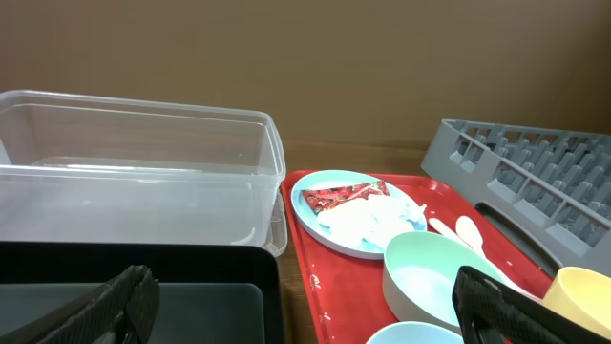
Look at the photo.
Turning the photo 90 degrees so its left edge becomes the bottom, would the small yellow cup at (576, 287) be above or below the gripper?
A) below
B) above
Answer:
B
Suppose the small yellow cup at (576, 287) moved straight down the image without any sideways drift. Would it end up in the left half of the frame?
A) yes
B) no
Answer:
B
